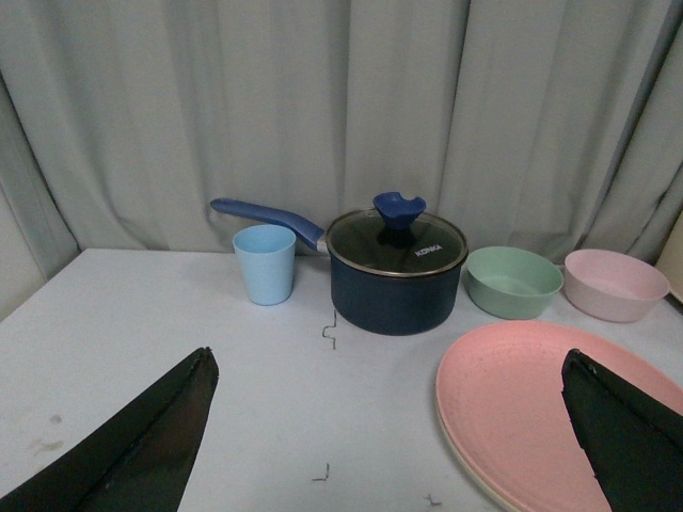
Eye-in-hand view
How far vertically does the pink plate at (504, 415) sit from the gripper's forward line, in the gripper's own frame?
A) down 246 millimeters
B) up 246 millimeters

A

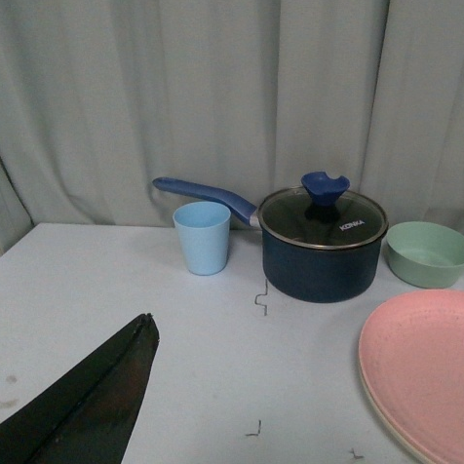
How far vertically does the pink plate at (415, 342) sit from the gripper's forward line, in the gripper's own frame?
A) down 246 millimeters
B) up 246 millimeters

A

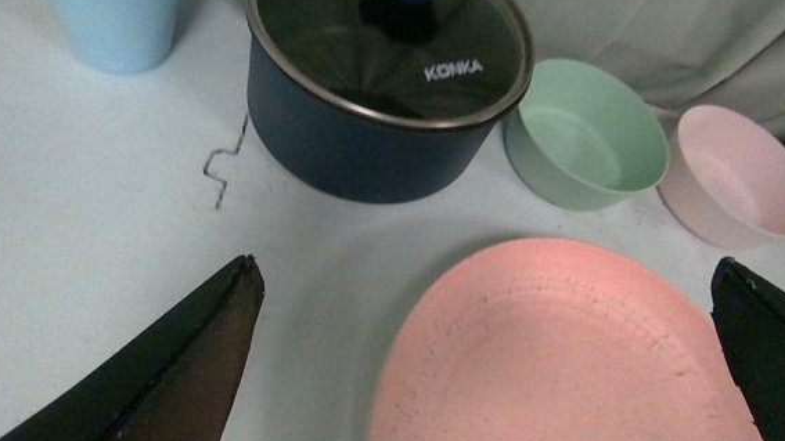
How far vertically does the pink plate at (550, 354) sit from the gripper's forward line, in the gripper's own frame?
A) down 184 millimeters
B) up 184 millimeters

A

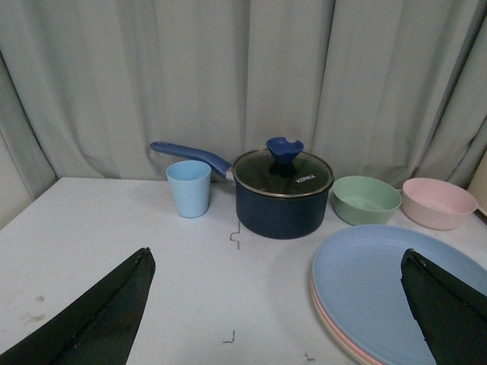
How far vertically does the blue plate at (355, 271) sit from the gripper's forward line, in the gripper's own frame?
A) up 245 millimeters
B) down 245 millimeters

B

